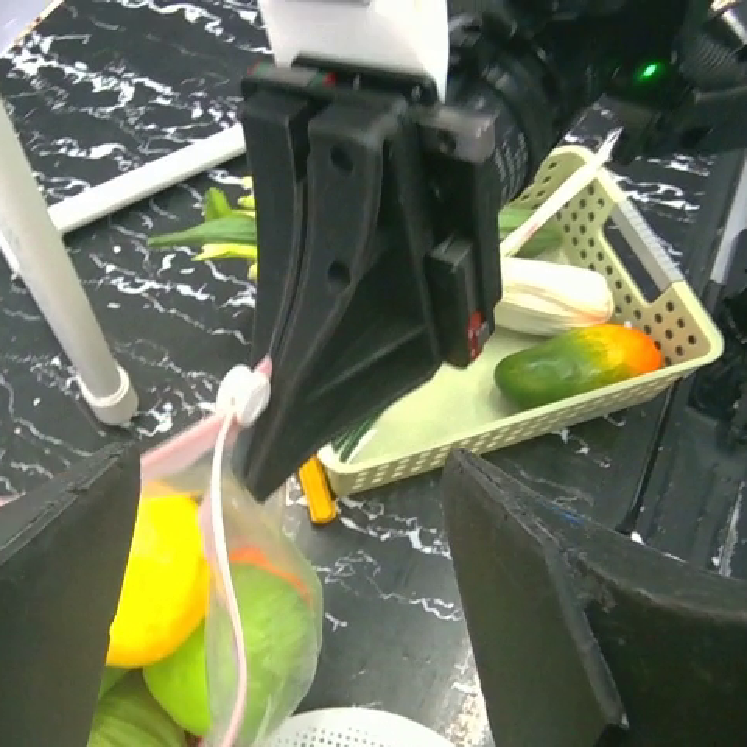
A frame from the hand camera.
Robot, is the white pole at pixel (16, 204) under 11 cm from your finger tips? nope
